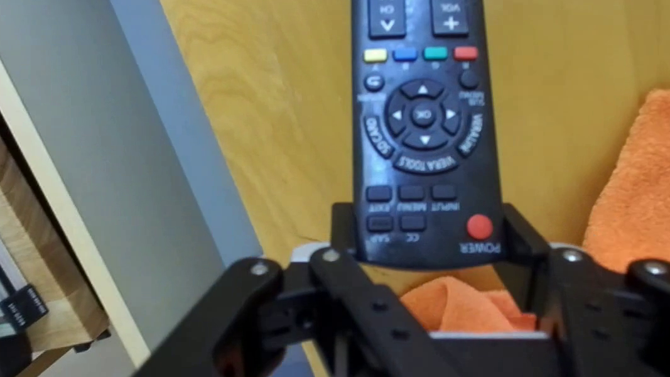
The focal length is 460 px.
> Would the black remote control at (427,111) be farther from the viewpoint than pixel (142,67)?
No
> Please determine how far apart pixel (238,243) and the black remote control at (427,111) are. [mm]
Approximately 557 mm
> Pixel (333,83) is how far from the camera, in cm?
Approximately 30 cm
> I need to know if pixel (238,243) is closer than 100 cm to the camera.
Yes
